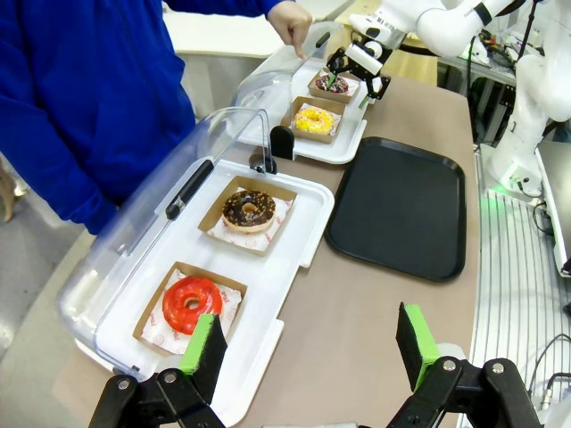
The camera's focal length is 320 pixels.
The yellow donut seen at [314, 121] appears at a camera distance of 28.7 in.
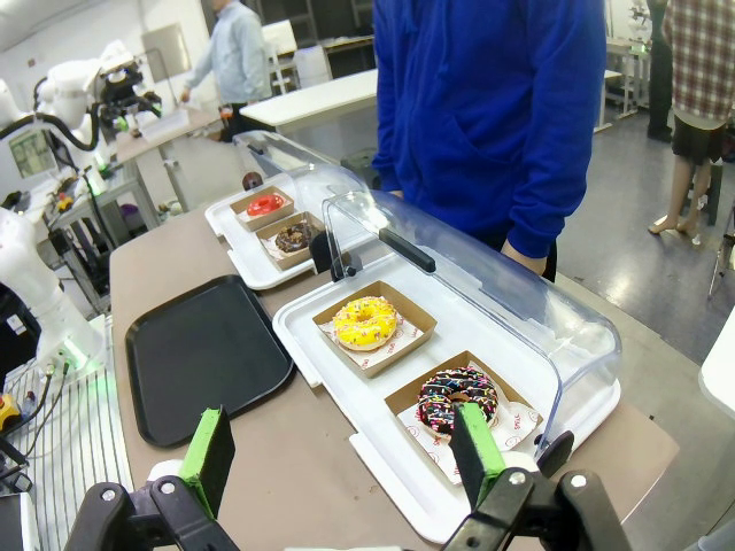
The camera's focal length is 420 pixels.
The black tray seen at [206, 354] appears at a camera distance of 25.4 in.
